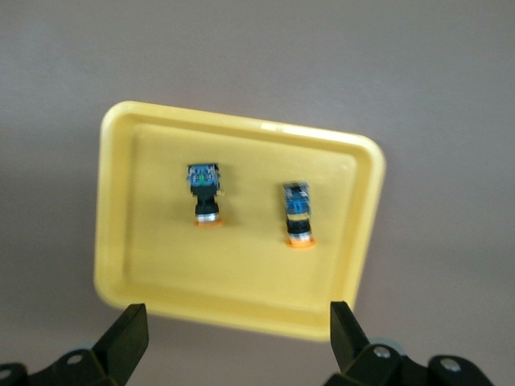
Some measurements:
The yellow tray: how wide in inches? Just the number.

13.1

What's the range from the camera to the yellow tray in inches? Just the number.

16.5

